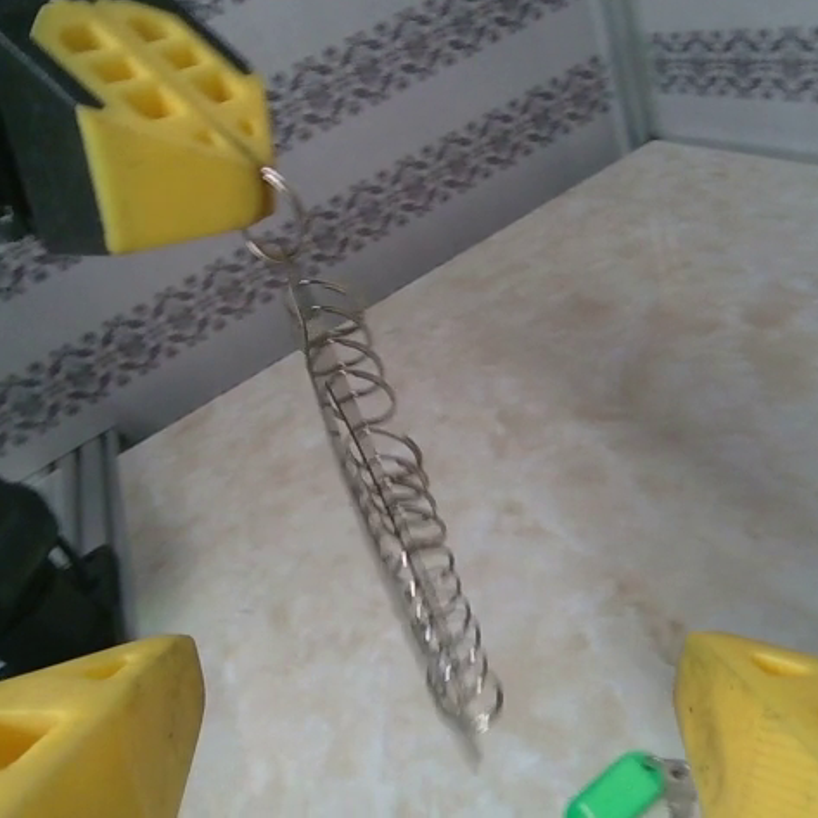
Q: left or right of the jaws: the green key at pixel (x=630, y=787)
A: right
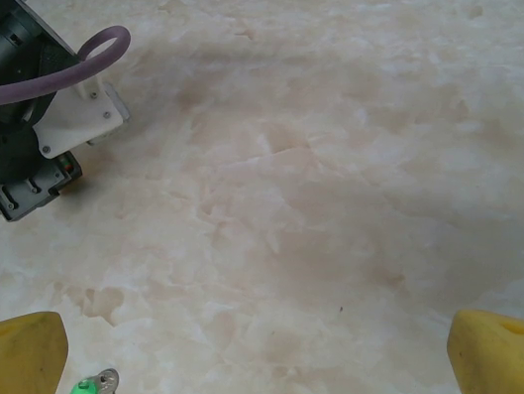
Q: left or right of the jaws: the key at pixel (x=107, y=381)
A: left
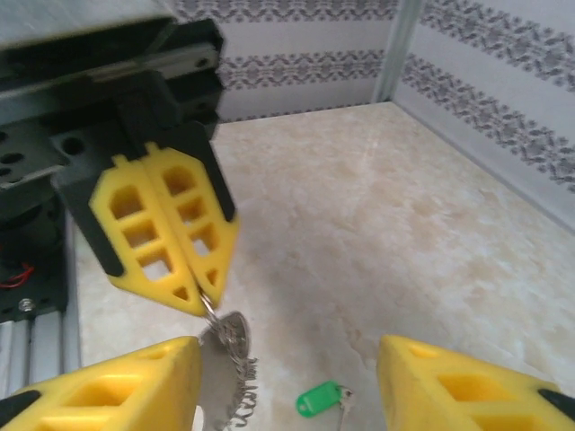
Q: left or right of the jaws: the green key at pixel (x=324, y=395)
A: right
